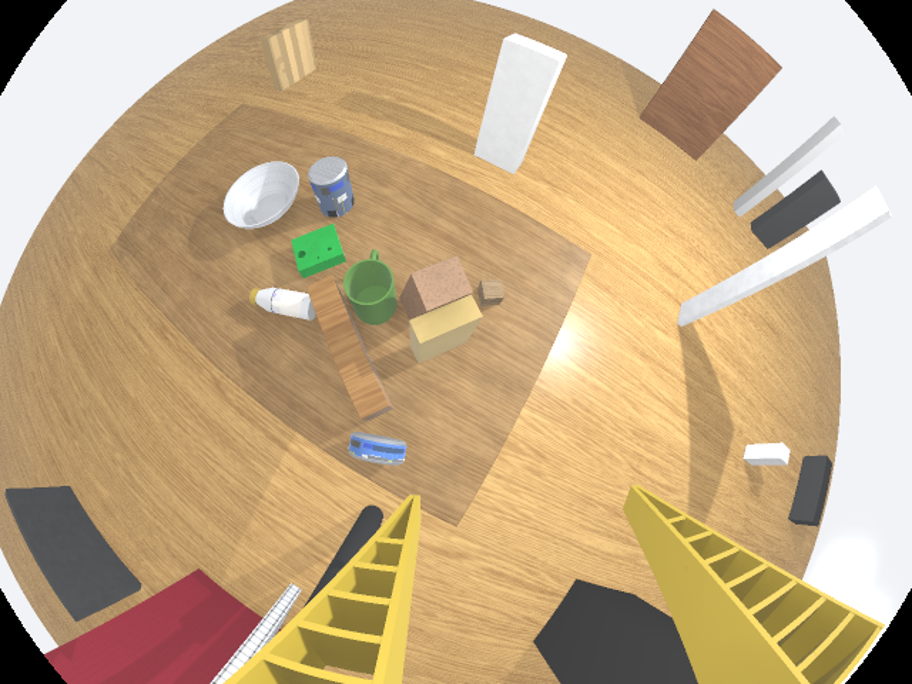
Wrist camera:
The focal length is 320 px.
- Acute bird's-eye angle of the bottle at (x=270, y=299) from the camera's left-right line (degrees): 10
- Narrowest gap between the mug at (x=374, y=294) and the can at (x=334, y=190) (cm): 14.3
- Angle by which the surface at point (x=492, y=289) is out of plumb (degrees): 89
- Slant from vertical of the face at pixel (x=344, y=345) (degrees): 90
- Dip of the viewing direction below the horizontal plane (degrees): 74
